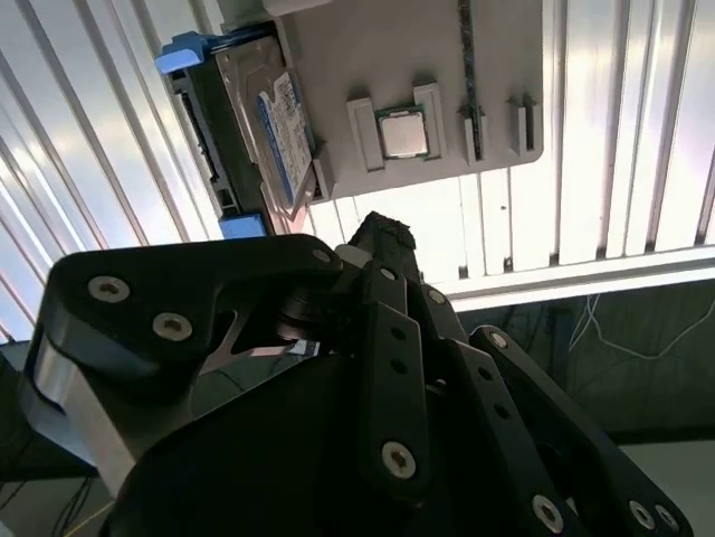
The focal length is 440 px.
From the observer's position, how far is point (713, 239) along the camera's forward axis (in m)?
0.373

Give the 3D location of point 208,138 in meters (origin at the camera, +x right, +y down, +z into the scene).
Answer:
(-0.064, -0.055, 0.191)

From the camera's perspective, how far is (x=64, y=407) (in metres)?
0.077

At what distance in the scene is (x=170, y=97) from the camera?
333 mm

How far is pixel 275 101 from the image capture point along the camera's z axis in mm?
243

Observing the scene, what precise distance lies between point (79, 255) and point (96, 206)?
1.173 ft

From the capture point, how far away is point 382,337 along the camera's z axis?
9.2cm

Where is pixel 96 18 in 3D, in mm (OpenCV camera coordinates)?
(-182, -173, 307)

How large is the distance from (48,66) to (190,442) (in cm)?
37.4

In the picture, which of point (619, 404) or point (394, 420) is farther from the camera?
point (619, 404)

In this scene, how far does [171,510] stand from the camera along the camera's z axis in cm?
5.3

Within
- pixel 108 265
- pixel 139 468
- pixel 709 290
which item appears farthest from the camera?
pixel 709 290

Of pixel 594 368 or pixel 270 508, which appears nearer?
pixel 270 508

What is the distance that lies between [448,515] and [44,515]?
7.837 feet

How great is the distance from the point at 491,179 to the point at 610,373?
1525mm

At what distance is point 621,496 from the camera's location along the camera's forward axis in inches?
3.27

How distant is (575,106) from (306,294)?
0.991ft

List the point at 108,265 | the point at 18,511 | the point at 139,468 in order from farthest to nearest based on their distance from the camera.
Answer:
1. the point at 18,511
2. the point at 108,265
3. the point at 139,468

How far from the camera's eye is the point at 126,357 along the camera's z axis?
0.226ft

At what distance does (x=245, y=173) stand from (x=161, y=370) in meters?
0.142

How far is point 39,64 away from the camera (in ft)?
1.062

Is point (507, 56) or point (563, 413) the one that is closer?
point (563, 413)

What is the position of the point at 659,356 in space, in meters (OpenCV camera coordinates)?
(1.057, 0.316, 1.522)
